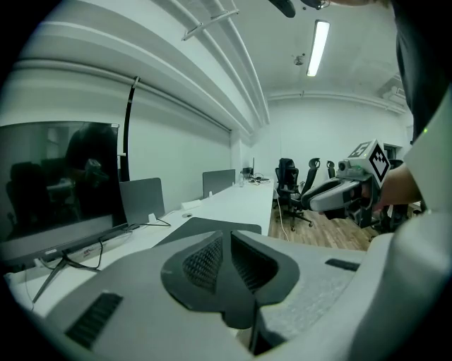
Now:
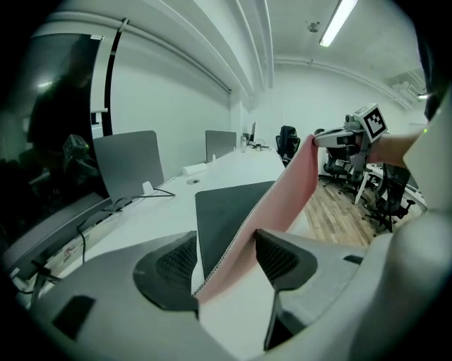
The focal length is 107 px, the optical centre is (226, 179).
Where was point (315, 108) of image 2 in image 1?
[311, 137]
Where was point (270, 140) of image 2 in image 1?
[269, 172]
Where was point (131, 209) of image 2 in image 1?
[138, 231]
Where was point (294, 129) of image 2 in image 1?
[291, 160]
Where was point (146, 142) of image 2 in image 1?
[153, 185]
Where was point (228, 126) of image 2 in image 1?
[229, 162]
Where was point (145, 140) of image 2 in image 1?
[152, 184]
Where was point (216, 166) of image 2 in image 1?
[210, 201]
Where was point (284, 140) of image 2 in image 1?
[282, 172]
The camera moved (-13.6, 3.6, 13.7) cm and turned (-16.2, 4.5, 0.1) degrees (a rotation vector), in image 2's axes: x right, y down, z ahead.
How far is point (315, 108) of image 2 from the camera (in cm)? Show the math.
Match in image 1: (311, 137)
Lens distortion: too large to triangulate
Depth by eye ~ 184.7 cm
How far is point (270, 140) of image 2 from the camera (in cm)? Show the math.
Match in image 1: (269, 172)
Lens distortion: small
Corrected for the turn = (269, 172) rotated by (16.2, -4.5, -0.1) degrees = (262, 141)
Disparity in x = 262 - 270 = -8 px, too small to triangulate
Depth by eye ~ 257.2 cm
